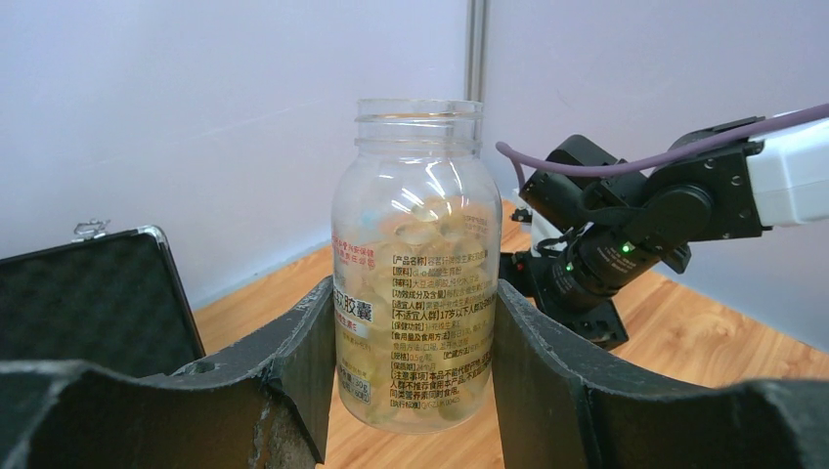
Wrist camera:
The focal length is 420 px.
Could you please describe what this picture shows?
A clear plastic bottle with Chinese text on it is held between two dark gripper fingers above a wood-look surface, with a black and white robot arm on the right and an open black case on the left.

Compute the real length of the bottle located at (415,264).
3.5 in

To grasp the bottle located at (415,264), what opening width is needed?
1.8 in

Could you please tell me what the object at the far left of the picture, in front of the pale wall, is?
Part of a black case

